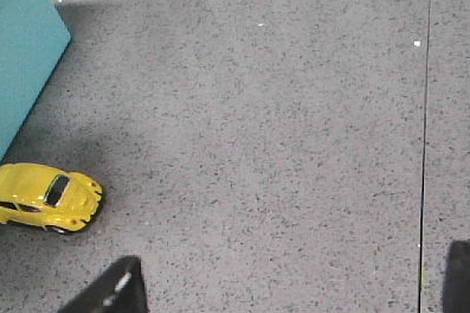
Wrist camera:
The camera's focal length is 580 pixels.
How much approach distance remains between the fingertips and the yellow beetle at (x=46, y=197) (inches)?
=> 11.2 in
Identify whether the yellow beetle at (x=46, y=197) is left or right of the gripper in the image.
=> Left
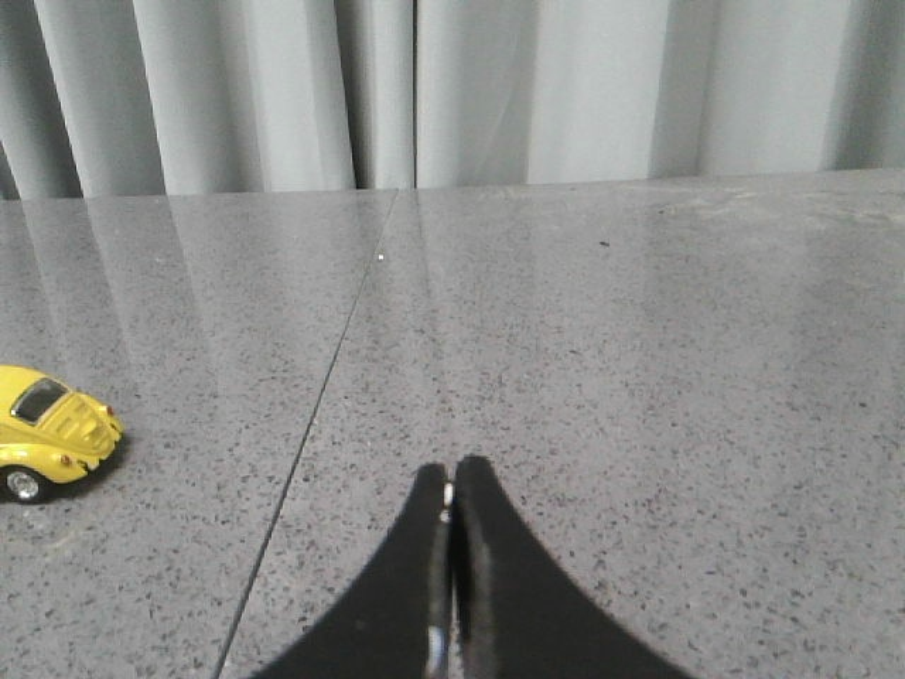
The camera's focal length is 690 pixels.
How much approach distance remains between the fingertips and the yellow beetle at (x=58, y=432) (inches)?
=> 5.2 in
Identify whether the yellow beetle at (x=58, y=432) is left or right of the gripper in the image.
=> Left
